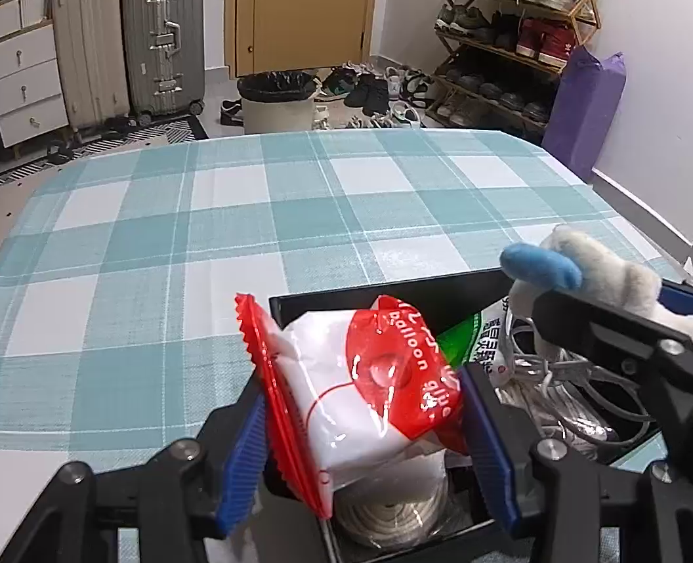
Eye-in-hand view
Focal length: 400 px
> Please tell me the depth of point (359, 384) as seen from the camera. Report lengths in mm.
121
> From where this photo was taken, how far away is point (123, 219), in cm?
33.5
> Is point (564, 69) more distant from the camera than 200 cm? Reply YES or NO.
NO
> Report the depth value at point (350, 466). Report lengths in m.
0.108
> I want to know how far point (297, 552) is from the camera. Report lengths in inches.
6.3
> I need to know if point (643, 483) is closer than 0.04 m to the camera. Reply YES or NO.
NO
